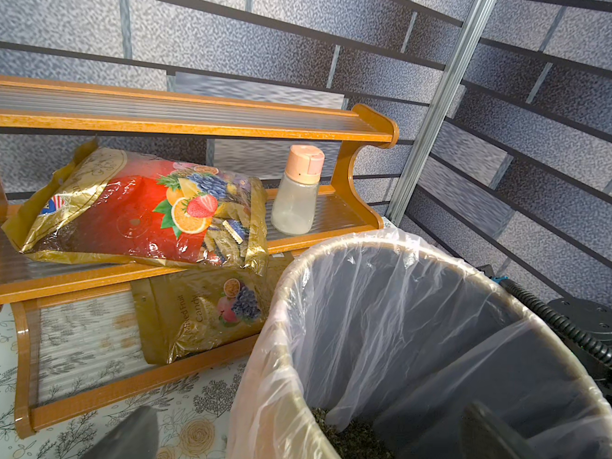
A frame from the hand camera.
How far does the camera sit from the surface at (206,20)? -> 47.0 cm
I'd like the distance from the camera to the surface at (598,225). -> 58.6 cm
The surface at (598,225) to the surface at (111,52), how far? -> 85.3 cm
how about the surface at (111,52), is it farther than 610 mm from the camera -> no
